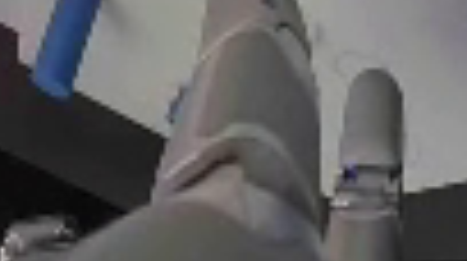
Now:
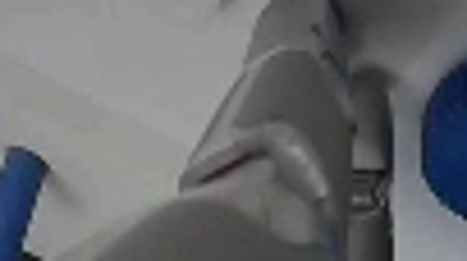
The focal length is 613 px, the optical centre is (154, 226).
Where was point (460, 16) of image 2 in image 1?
out of view
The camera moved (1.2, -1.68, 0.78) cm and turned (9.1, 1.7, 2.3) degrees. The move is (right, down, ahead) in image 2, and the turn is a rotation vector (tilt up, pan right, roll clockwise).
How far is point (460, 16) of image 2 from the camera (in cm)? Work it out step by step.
In image 1: out of view, so can't triangulate
Estimated depth ~ 11.5 cm
